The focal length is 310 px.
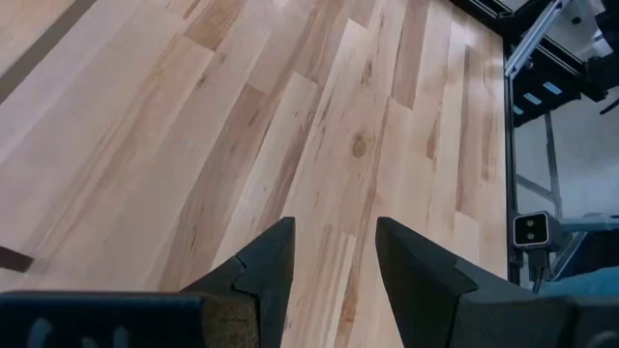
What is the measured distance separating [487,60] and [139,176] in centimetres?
60.9

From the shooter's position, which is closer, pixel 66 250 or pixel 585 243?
pixel 66 250

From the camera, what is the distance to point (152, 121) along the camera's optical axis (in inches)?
11.63

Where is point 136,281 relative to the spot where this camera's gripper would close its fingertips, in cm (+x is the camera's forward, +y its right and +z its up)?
(13.8, -14.9, -6.5)

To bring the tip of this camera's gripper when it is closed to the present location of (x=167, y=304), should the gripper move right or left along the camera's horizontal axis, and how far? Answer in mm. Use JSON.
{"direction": "left", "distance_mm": 26}

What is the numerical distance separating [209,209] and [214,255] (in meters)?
0.043

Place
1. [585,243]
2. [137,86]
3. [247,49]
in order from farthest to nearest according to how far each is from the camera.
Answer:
[585,243]
[247,49]
[137,86]

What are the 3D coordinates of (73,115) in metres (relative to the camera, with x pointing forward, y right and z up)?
(0.270, -0.207, 0.054)

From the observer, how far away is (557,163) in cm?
225.0

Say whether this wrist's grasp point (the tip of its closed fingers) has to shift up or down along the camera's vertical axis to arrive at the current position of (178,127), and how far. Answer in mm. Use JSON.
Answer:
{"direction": "up", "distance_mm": 68}

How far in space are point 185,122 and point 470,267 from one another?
0.296 meters

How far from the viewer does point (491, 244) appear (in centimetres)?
41.9

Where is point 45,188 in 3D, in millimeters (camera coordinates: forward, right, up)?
(245, -210, -9)

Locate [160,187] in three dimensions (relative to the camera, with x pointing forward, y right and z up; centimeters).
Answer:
(27.8, -13.5, -0.9)

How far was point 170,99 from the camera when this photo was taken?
1.018 ft

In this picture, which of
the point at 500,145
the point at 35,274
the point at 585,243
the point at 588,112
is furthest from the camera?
the point at 588,112

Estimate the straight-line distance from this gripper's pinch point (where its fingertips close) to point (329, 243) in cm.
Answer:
22.2

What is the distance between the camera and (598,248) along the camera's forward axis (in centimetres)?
103.5

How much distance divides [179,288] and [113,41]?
24.8 cm

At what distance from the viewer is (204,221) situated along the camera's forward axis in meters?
0.283

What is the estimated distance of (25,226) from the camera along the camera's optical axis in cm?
23.2

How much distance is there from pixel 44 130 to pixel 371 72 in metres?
0.372

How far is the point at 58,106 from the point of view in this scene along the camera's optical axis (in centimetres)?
26.8

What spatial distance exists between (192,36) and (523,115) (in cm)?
78.2

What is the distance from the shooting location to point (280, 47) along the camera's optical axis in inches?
15.34

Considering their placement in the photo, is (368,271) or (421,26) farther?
(421,26)
